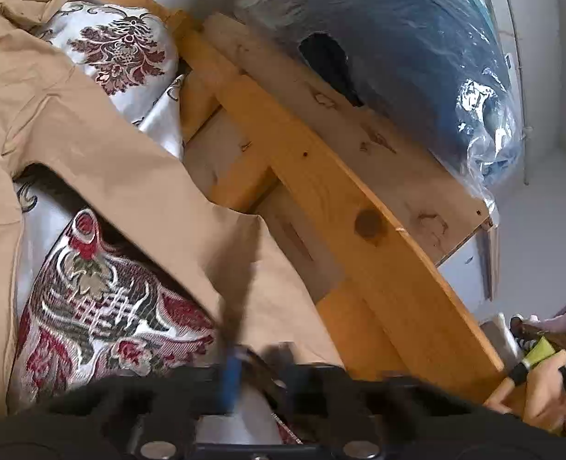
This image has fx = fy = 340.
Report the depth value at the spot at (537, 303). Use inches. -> 76.0 inches
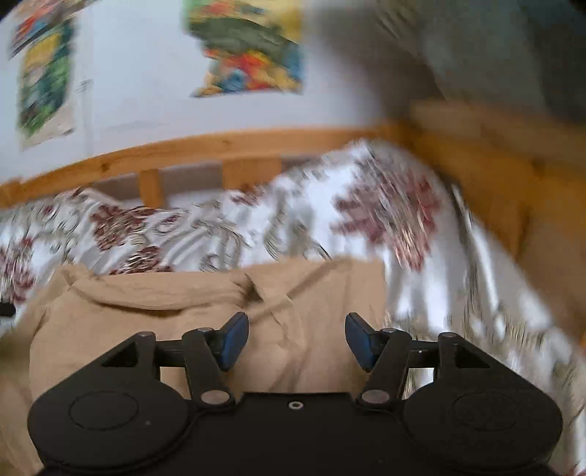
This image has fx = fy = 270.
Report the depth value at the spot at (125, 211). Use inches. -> 20.1 inches
